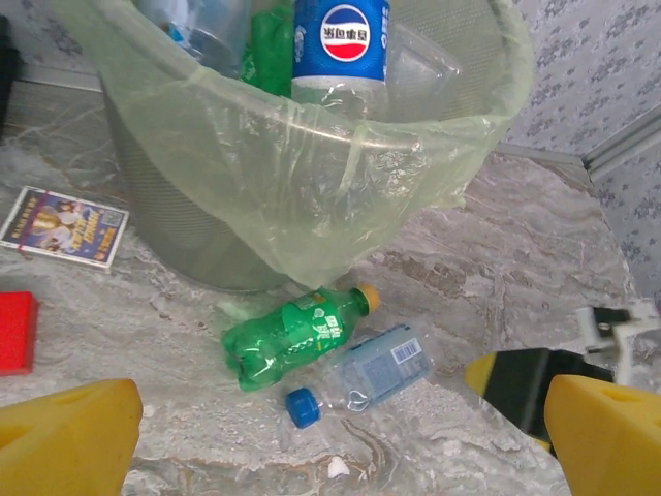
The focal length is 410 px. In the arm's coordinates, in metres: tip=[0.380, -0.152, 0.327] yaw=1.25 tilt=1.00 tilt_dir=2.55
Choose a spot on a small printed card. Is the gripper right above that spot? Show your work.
Small printed card: pixel (64, 225)
Spot straight below the gripper: (200, 450)
Error right in the picture ≈ -0.149 m
Error up in the picture ≈ 0.175 m
Picture right, in the arm's axes = (cos(yaw), sin(yaw)) = (cos(1.25), sin(1.25)) = (0.315, 0.949)
Picture up, in the arm's axes = (-sin(yaw), cos(yaw)) = (-0.949, 0.315)
Move = error right · picture right + error up · picture up = -0.149 · (0.315, 0.949) + 0.175 · (-0.949, 0.315) = (-0.213, -0.086) m
Goal = tip + move = (0.380, -0.152) + (-0.213, -0.086) = (0.167, -0.238) m
Length of the move = √((-0.213)² + (-0.086)²) = 0.230 m
Lined up (within 0.02 m)? 0.230 ≥ 0.02, so no
